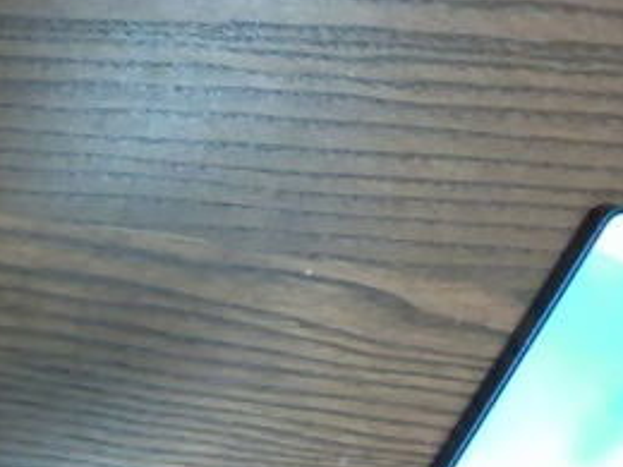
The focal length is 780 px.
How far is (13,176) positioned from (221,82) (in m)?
0.062

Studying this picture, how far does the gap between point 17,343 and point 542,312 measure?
16.8cm

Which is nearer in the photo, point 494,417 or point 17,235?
point 17,235

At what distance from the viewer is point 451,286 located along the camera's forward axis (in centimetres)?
25.3

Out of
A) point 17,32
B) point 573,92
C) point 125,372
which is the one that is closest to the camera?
point 17,32

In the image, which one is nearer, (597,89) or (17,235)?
(17,235)

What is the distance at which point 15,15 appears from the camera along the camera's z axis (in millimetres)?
195

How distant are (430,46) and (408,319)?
8.2cm

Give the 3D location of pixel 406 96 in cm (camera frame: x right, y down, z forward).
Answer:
(2.7, -3.9, 23.7)

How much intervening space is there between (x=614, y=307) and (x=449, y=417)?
65 millimetres

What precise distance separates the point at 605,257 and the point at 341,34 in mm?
112

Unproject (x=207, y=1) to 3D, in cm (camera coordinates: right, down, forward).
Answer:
(-2.8, -6.2, 21.2)

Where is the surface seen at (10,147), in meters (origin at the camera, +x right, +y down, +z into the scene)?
(-0.079, -0.023, 0.200)

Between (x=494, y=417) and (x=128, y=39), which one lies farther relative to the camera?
(x=494, y=417)

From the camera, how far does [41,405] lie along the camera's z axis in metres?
0.213

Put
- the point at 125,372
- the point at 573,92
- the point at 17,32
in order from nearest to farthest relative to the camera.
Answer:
the point at 17,32 → the point at 125,372 → the point at 573,92

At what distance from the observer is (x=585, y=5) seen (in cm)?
25.2

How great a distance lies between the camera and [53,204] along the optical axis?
0.674ft

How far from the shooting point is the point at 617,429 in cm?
27.4

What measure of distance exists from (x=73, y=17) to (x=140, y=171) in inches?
1.69

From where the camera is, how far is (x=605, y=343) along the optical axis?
0.874 feet

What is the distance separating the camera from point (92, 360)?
21.6cm

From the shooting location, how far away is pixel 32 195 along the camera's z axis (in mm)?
203
